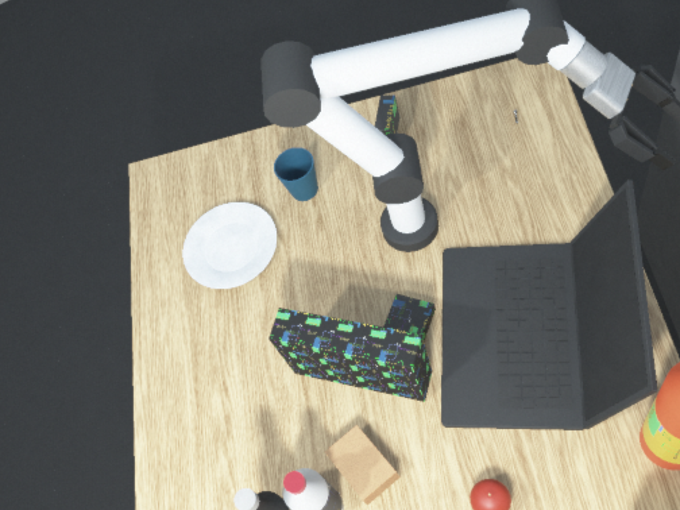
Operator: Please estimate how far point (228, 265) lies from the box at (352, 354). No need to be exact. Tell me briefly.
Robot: They're about 0.4 meters apart.
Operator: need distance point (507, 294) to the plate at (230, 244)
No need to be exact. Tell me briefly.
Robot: About 0.5 meters, straight-line.
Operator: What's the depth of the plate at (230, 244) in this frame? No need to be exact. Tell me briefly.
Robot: The depth is 1.5 meters.
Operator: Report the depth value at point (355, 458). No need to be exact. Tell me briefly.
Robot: Point (355, 458) sits about 1.2 meters away.
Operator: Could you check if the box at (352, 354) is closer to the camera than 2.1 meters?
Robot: yes
